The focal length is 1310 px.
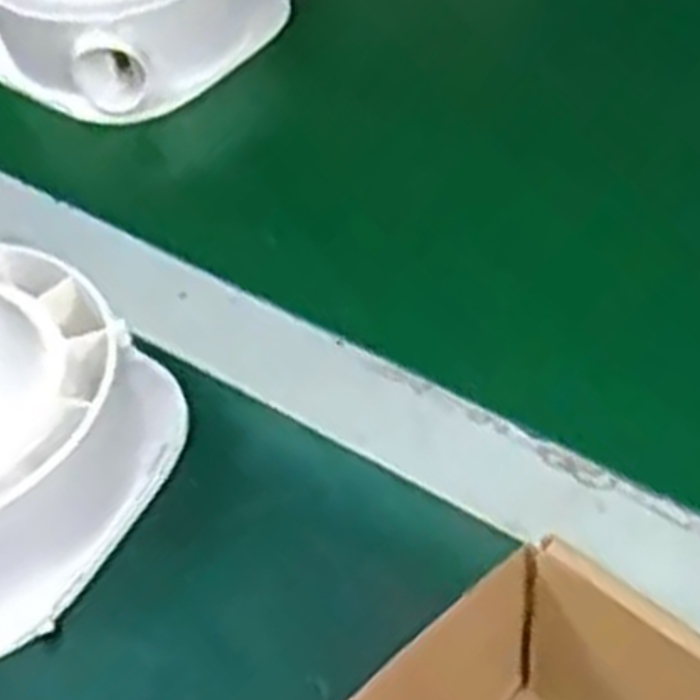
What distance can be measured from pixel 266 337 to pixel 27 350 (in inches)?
4.01

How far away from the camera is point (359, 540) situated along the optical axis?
43.9 cm

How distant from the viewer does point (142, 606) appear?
16.92 inches

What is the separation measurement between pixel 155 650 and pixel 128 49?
0.934ft

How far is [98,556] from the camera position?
43.7 centimetres

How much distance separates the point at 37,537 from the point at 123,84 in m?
0.251

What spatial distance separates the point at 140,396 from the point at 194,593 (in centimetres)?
7.4

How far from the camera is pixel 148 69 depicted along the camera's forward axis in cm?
59.0

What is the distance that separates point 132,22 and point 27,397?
9.21 inches

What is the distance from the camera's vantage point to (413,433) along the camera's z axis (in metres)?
0.456

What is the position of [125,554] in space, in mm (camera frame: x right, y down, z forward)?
(-74, 67, 439)

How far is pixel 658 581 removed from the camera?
41.1 centimetres

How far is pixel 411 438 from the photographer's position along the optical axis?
454 mm

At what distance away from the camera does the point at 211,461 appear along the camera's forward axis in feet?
1.504

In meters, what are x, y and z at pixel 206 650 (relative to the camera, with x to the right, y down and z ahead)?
(-0.045, 0.095, 0.420)

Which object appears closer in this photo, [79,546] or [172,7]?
[79,546]

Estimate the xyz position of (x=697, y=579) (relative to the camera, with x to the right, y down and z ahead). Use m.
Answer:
(0.108, 0.071, 0.406)

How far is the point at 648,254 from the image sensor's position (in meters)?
0.770
